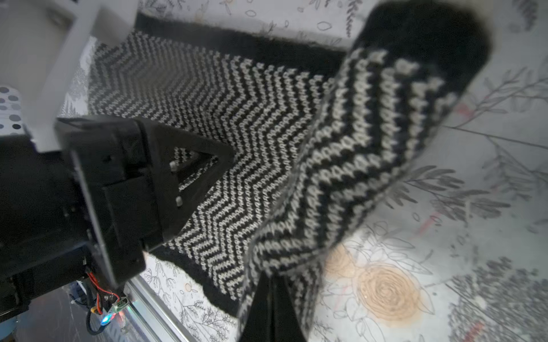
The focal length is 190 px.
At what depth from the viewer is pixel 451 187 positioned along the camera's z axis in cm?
11.6

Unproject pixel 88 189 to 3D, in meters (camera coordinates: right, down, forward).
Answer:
(-0.081, 0.008, 0.085)

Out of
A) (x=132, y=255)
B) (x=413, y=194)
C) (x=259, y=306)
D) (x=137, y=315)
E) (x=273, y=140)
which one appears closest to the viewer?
(x=259, y=306)

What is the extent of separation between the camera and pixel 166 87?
20.8 cm

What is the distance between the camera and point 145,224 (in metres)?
0.106

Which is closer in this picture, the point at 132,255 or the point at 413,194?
the point at 132,255

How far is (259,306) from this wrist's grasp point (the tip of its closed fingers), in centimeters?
2.6

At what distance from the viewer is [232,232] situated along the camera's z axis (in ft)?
0.616

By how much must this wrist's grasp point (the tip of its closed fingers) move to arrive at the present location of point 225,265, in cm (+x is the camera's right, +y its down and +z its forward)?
(-4.7, 3.9, 9.9)

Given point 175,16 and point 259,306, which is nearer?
point 259,306

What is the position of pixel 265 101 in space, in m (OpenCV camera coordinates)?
(-0.005, -0.054, 0.158)

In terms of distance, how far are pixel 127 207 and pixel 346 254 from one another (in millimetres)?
144

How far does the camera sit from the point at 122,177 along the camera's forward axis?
9.4 centimetres

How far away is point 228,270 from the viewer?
0.193 m

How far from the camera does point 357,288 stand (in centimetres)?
14.3

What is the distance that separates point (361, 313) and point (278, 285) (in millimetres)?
105

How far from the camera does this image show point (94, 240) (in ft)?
0.320

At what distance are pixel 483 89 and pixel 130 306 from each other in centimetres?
42.9

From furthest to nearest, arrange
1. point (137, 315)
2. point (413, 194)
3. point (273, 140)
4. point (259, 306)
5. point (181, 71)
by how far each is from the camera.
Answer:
point (137, 315) → point (181, 71) → point (273, 140) → point (413, 194) → point (259, 306)

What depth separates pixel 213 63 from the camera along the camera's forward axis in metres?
0.178

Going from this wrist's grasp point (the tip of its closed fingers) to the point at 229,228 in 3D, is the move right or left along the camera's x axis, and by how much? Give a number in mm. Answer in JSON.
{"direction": "left", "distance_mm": 41}

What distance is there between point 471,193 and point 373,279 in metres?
0.079

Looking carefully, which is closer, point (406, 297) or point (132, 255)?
point (132, 255)

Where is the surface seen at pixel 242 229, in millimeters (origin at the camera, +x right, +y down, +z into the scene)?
(-27, 52, 182)

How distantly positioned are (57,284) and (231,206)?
30.3 centimetres

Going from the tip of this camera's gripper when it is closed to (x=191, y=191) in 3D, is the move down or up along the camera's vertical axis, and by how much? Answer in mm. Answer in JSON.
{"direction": "up", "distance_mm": 37}

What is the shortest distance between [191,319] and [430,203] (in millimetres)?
262
